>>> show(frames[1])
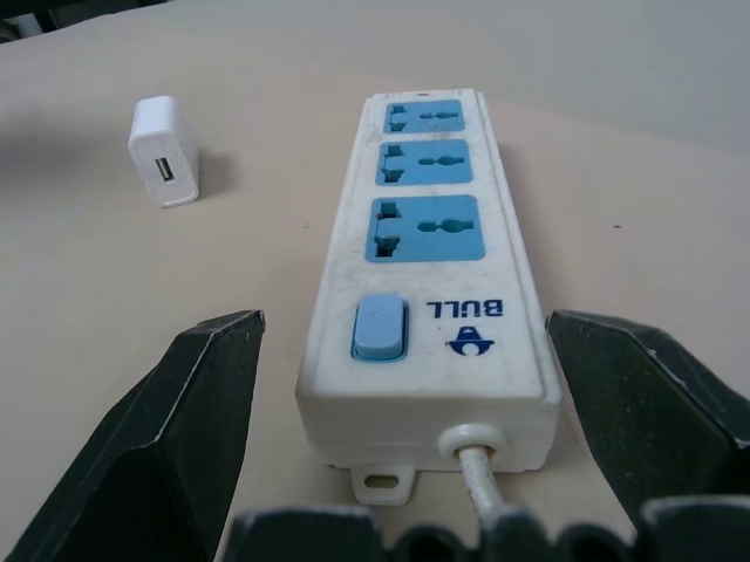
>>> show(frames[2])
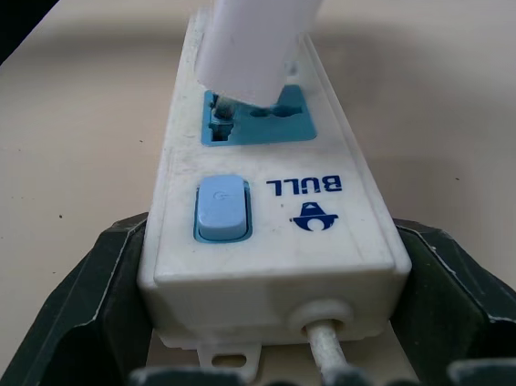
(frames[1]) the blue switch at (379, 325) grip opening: 1.3 cm.
